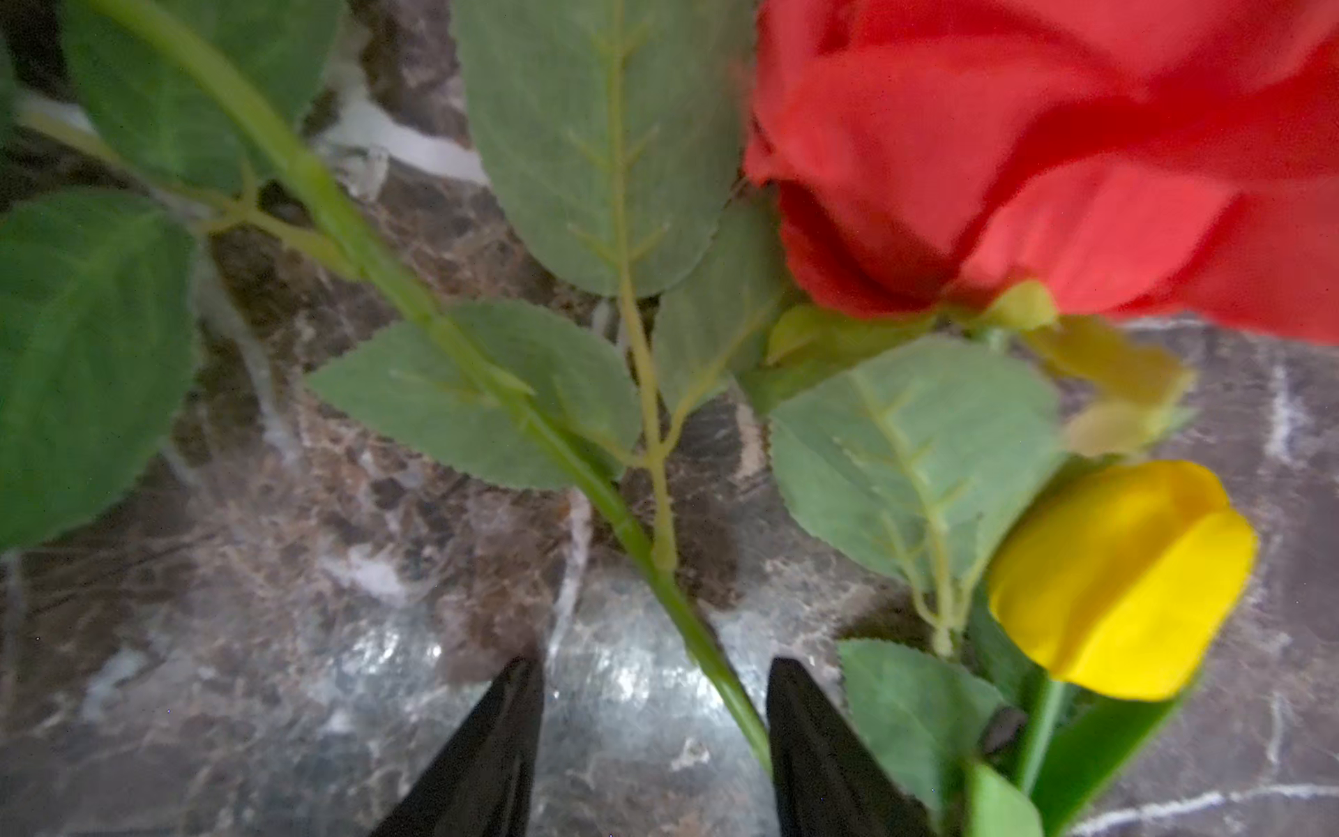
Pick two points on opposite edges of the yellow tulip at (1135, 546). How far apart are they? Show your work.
True size ≈ 4.5 cm
Edges: (1056, 679), (1185, 462)
Size in the image = √((1185 − 1056)² + (679 − 462)²) = 252 px
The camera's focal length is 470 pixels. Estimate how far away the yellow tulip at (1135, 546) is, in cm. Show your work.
Depth = focal length × true size / size in the image = 470 × 4.5 / 252 = 8.4 cm
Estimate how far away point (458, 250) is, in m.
0.079
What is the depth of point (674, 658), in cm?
10.6
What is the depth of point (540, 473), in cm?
8.3
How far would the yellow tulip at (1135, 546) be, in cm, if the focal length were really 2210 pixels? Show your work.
Depth = focal length × true size / size in the image = 2210 × 4.5 / 252 = 39.5 cm
